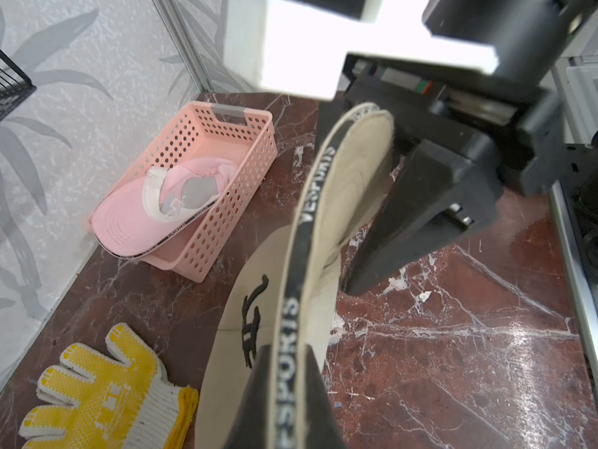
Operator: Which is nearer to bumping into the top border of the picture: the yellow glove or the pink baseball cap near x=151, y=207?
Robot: the pink baseball cap
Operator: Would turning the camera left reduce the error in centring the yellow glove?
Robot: yes
